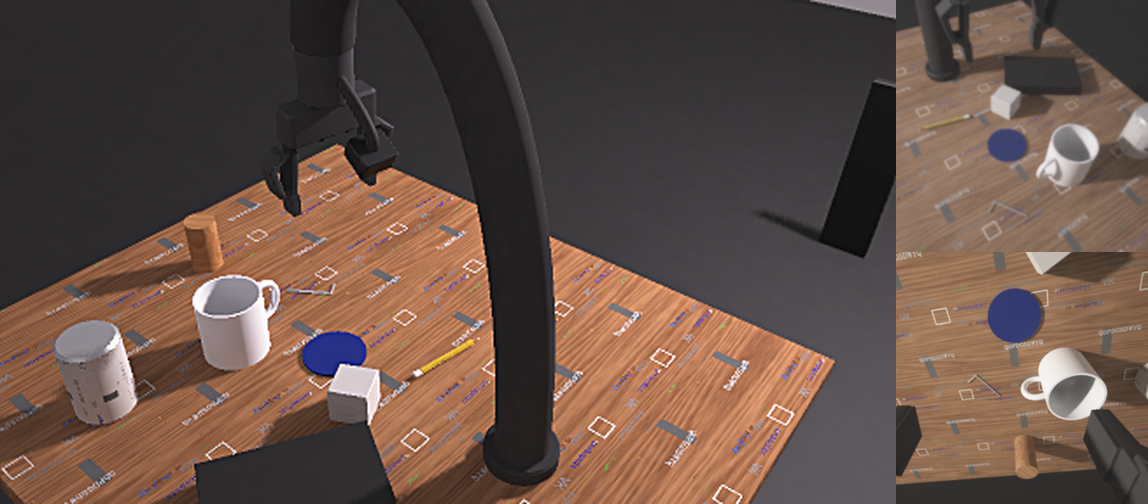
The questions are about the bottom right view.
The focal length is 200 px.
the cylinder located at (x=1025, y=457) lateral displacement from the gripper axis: Right: 4.7 cm
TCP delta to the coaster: Right: 1.6 cm; up: 1.5 cm; forward: 24.2 cm
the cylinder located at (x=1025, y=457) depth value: 41.3 cm
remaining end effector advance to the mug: 23.6 cm
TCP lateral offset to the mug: Right: 12.8 cm
